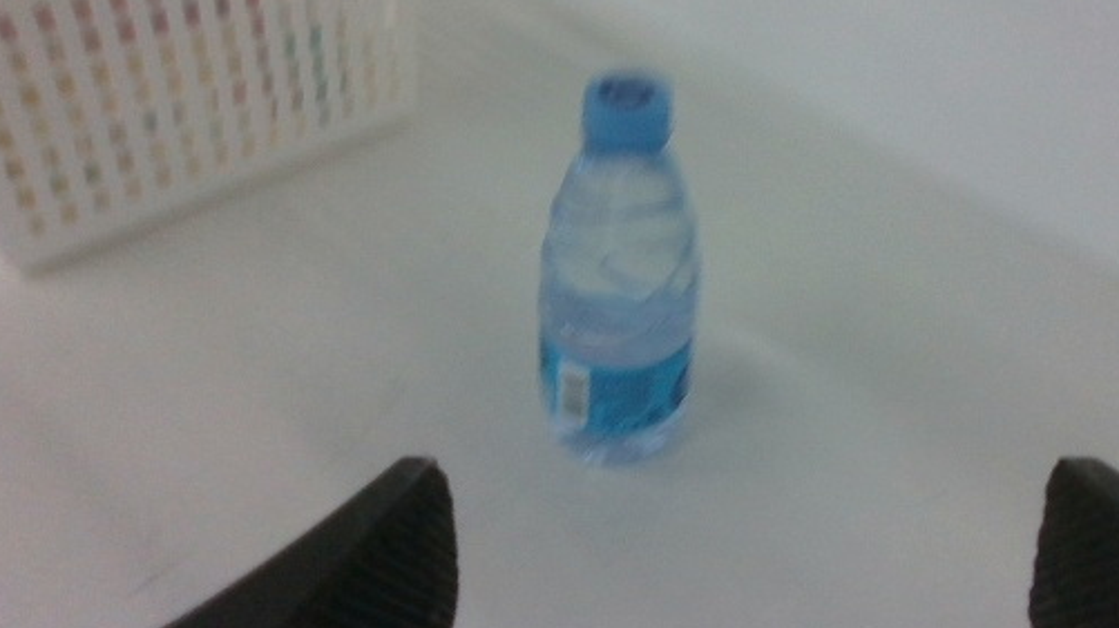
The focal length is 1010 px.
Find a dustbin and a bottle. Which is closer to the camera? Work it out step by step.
Dustbin: at (186, 54), depth ≈ 49.4 cm
Bottle: at (622, 278), depth ≈ 36.7 cm
Comparison: 36.7 < 49.4
Closer to the camera: bottle
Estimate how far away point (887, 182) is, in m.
0.652
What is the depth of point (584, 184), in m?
0.362
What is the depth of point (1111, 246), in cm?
57.4
